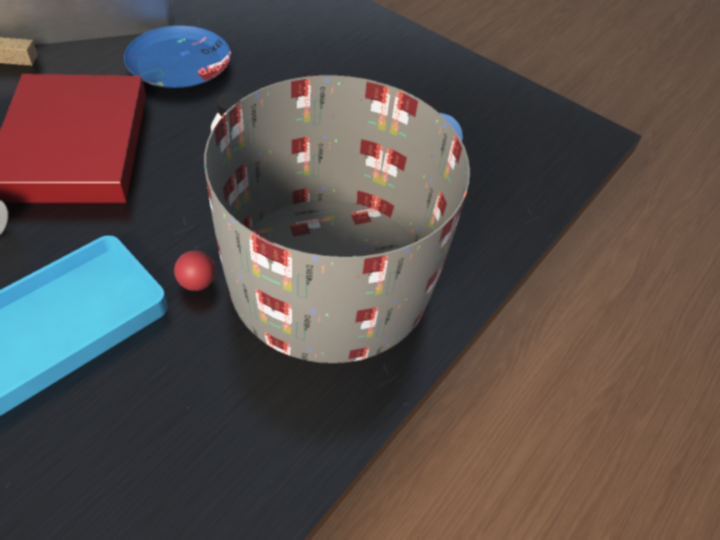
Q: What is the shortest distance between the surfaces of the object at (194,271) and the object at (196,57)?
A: Approx. 29.0cm
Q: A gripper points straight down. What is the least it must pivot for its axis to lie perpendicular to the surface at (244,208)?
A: Approx. 86 deg
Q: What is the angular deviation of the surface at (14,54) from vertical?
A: Approx. 1 deg
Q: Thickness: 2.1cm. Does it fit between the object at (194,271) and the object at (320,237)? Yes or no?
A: No
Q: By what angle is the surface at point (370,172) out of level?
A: Approx. 87 deg
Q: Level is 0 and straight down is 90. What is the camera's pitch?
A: Approx. 52 deg
